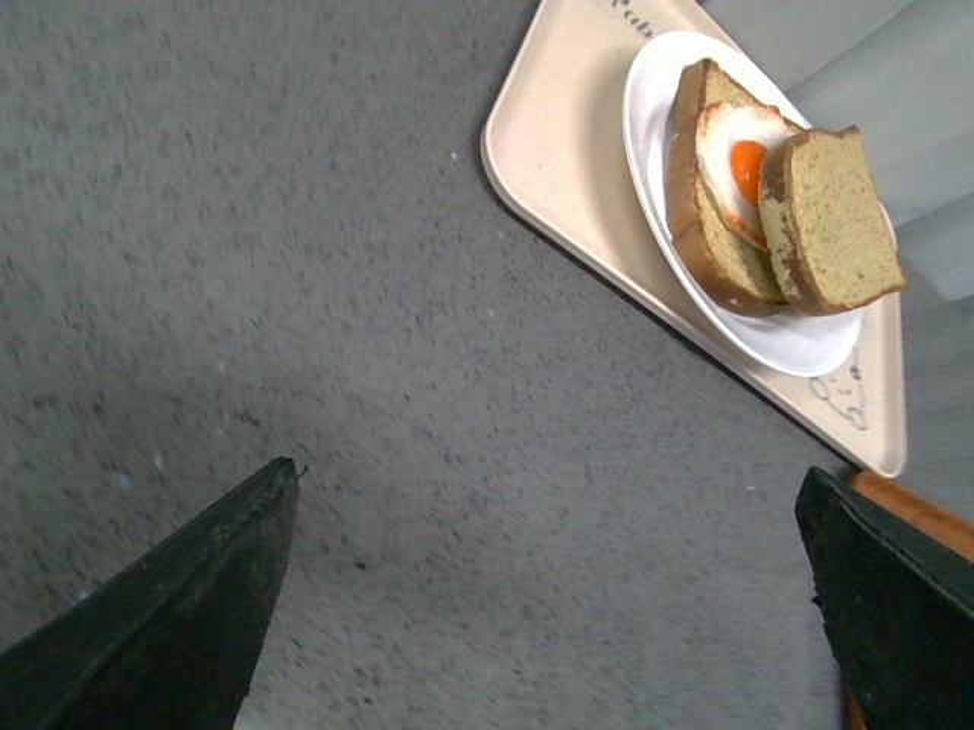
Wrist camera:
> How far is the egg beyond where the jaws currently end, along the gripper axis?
around 0.289 m
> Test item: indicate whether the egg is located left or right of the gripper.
right
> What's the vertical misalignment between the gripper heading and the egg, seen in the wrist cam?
0.012 m up
